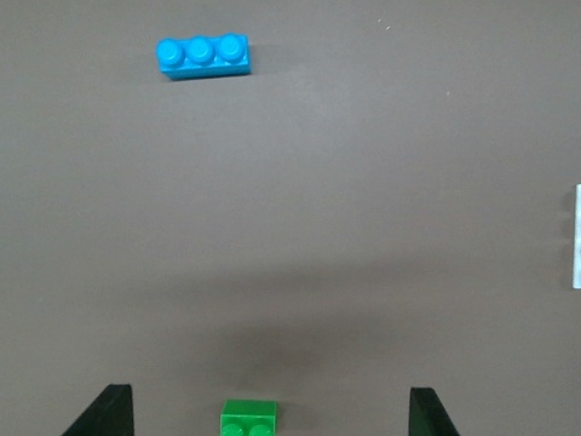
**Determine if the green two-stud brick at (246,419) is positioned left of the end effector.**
yep

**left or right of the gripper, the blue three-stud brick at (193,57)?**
It's left for the blue three-stud brick at (193,57).

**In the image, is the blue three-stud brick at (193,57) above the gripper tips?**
Yep.

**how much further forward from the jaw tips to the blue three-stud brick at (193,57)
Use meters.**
The blue three-stud brick at (193,57) is 0.341 meters ahead.

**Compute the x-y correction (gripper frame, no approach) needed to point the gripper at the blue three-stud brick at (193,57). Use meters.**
Aligning the claw with the blue three-stud brick at (193,57) in gripper coordinates takes 0.104 meters left and 0.202 meters up.

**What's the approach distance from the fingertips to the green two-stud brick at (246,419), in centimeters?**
About 36.3 centimeters, forward only.

